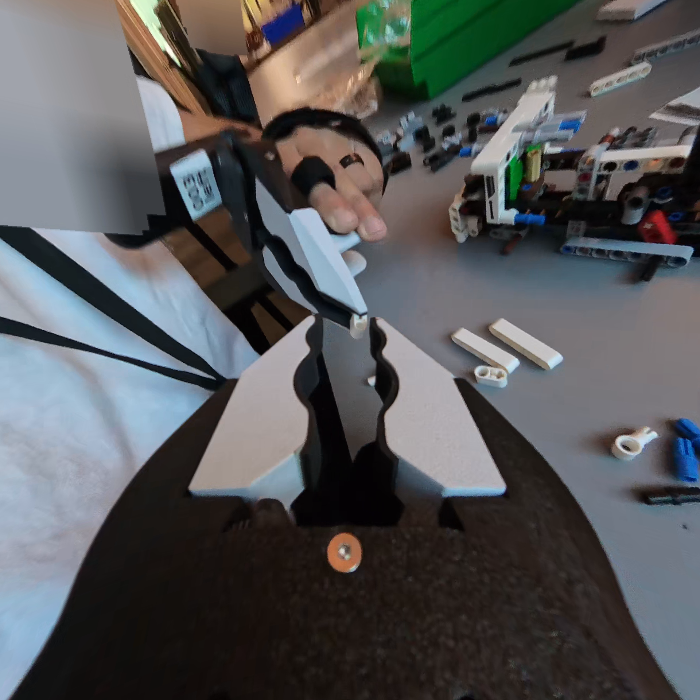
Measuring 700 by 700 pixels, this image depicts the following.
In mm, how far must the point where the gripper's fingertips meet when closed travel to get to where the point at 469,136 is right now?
280

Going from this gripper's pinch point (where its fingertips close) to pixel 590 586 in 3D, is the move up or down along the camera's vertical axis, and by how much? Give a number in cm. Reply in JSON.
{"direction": "down", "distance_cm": 5.4}

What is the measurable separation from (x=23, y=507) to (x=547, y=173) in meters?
0.398

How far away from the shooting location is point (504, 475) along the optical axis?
6.6 cm

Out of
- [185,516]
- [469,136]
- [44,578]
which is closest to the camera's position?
[185,516]

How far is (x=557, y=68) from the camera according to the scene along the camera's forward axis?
314 mm

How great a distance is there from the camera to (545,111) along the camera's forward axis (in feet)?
0.576

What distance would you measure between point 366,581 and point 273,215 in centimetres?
17.6

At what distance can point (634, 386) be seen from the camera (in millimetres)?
132

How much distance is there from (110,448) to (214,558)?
0.660ft

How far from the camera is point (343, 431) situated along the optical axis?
7.28 inches

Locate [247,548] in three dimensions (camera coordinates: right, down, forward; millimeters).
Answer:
(-17, 34, 50)

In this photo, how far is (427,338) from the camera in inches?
7.62

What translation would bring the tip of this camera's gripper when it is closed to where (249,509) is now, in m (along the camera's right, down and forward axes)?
(-0.021, 0.050, -0.089)

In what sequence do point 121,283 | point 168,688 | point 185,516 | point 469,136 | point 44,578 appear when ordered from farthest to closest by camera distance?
point 469,136 > point 121,283 > point 44,578 > point 185,516 > point 168,688

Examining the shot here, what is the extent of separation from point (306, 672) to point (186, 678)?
1.5cm

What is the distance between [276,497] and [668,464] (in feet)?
0.486

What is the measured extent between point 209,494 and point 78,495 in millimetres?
176

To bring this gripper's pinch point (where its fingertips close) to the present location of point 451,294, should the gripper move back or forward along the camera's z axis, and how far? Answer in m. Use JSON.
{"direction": "forward", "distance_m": 0.053}

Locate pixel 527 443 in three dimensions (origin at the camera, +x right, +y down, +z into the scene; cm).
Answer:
(4.4, 2.3, 7.3)

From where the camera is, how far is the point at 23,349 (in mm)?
178

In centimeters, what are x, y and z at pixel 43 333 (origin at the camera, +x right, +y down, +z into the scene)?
(-19.0, -1.0, 18.2)

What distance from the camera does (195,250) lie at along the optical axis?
7.268 ft

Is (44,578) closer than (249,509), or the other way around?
(249,509)

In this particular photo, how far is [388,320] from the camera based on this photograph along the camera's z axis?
0.217 m

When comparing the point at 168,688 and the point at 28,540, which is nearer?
the point at 168,688

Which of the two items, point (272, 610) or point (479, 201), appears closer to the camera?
point (272, 610)
